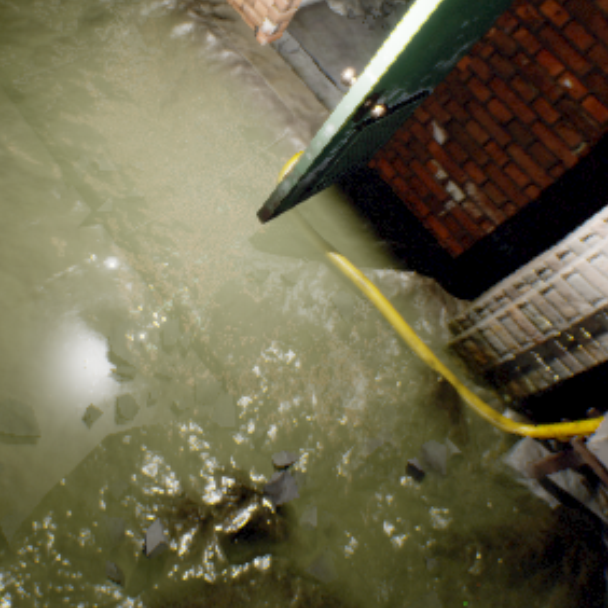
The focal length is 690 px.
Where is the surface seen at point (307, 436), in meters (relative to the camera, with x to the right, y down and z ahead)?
(0.00, 0.66, 3.78)

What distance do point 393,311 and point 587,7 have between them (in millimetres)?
1921

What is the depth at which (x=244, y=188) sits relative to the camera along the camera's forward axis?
4356mm

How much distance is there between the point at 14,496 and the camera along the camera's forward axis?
330 cm

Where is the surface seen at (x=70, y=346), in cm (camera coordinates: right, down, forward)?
(-128, 21, 370)

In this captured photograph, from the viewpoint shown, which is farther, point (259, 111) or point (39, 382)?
point (259, 111)

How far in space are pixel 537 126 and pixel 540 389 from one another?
4.73 ft

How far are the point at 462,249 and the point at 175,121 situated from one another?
6.62 ft

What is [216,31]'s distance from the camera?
4.52m

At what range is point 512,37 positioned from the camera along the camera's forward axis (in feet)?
11.7

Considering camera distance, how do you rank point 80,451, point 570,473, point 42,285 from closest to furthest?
point 80,451, point 42,285, point 570,473

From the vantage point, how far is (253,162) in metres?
4.40

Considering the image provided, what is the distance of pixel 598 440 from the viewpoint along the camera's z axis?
145 inches

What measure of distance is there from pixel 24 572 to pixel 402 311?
2.49 meters

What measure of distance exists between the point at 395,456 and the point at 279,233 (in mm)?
1449

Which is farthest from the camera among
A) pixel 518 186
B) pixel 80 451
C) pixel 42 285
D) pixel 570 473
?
pixel 570 473

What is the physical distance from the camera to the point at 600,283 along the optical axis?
135 inches

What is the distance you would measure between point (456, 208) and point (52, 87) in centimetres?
267

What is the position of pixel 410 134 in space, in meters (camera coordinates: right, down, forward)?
(0.65, -1.08, 4.29)

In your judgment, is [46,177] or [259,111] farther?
[259,111]

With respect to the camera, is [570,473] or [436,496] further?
[570,473]

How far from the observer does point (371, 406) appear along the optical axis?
420 centimetres

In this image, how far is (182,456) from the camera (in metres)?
3.50
